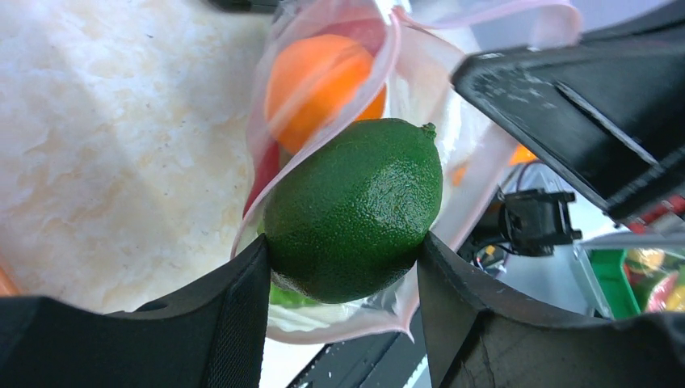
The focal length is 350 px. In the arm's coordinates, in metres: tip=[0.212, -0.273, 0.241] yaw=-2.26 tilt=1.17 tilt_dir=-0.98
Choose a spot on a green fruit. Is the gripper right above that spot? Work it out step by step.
Green fruit: pixel (350, 212)
Where the gripper would land: (348, 239)
Error right in the image ≈ -0.019 m
Error up in the image ≈ 0.007 m
Image right, in the arm's axes = (cos(yaw), sin(yaw)) = (cos(-2.26), sin(-2.26)) = (-0.636, -0.772)
Image up, in the arm's axes = (-sin(yaw), cos(yaw)) = (0.772, -0.636)
Move = error right · image right + error up · image up = -0.019 · (-0.636, -0.772) + 0.007 · (0.772, -0.636) = (0.017, 0.010) m
New position = tip + move = (0.212, -0.273) + (0.017, 0.010) = (0.229, -0.263) m
Length of the move = √(0.017² + 0.010²) = 0.01972 m
Lined up (within 0.02 m)? 0.01972 < 0.02, so yes
